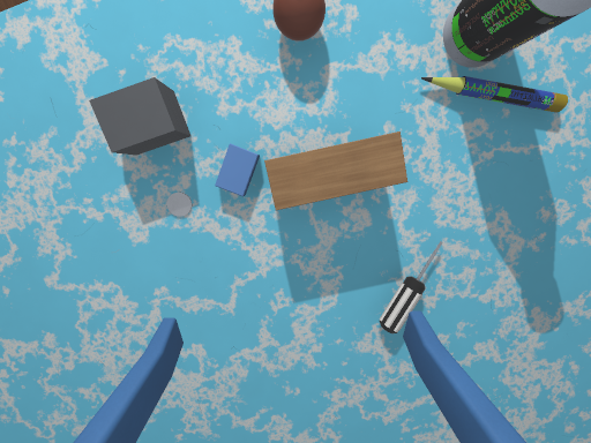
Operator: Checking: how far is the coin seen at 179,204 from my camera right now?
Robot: 11 inches
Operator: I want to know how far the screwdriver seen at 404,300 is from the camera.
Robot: 11 inches
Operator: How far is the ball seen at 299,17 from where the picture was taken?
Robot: 9 inches
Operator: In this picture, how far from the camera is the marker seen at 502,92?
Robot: 11 inches
